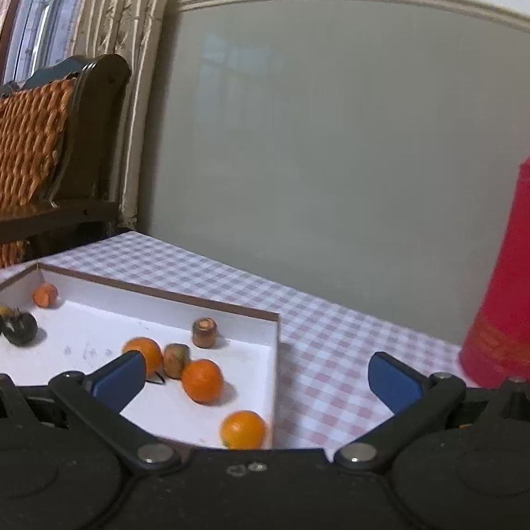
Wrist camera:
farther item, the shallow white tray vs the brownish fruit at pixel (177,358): The shallow white tray
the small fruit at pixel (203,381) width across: 3.8 cm
